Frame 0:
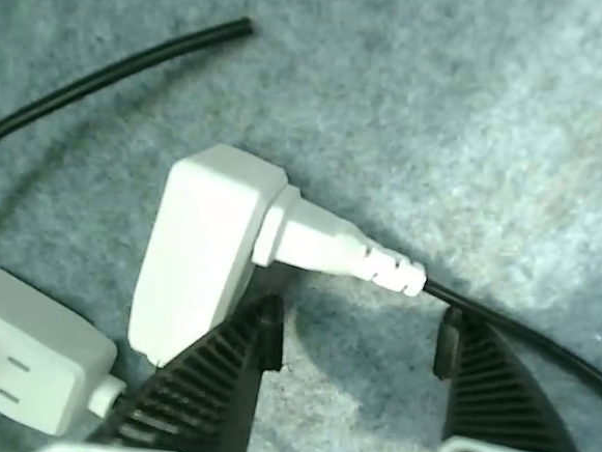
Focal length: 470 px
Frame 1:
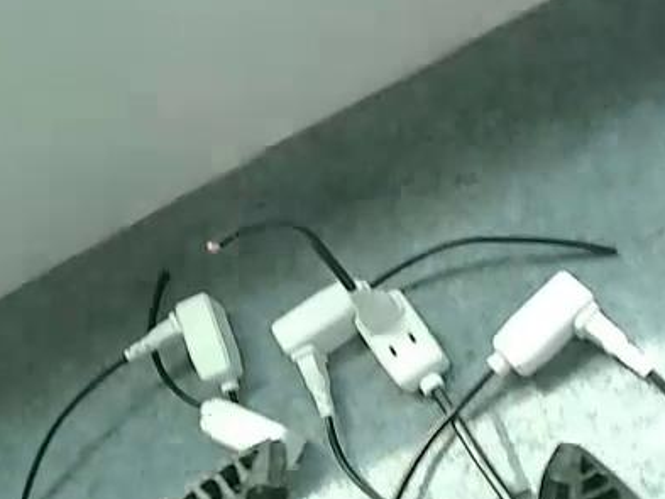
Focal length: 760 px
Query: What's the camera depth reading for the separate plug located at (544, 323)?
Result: 34.5 cm
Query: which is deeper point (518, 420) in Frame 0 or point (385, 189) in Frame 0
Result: point (385, 189) in Frame 0
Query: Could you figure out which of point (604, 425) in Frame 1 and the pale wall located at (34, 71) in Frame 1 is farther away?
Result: the pale wall located at (34, 71) in Frame 1
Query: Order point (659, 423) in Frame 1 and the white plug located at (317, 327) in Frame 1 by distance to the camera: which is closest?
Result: point (659, 423) in Frame 1
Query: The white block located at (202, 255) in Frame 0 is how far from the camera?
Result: 10.0 cm
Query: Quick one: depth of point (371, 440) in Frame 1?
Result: 38.3 cm
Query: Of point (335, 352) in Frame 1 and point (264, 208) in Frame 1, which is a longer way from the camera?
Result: point (264, 208) in Frame 1
